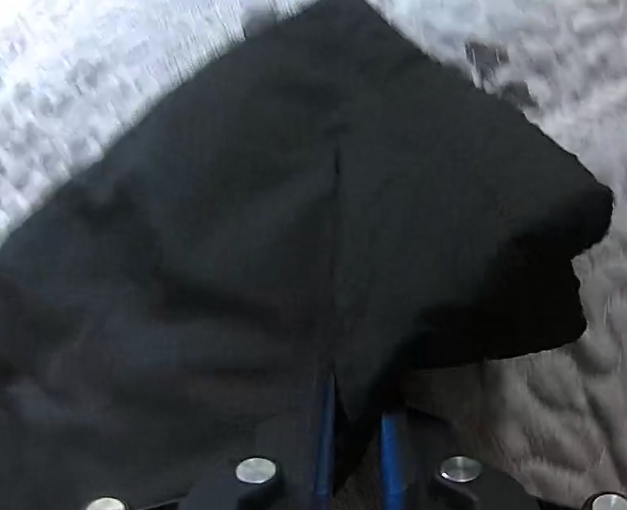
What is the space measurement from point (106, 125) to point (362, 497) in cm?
24.8

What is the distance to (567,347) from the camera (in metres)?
0.138

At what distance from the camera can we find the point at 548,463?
0.418 ft

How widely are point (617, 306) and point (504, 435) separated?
56 mm

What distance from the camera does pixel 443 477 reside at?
7.2 cm

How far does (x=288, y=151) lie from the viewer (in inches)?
6.66

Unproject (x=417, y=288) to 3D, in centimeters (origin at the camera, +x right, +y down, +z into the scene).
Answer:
(2.3, 0.8, 10.8)

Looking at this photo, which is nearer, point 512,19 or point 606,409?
point 606,409

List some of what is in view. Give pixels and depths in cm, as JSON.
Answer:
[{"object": "pants", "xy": [275, 215], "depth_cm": 15.7}]

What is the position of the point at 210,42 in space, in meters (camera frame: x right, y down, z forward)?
(-0.063, -0.125, 0.268)

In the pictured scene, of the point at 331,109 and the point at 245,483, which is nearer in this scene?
the point at 245,483

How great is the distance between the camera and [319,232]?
0.485 ft

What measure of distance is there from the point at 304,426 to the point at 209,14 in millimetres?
278

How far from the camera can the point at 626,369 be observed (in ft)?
0.423

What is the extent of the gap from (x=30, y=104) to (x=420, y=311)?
37.2cm

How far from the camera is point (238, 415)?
13.8 centimetres

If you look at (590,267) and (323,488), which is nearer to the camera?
(323,488)

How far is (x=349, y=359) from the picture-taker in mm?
109
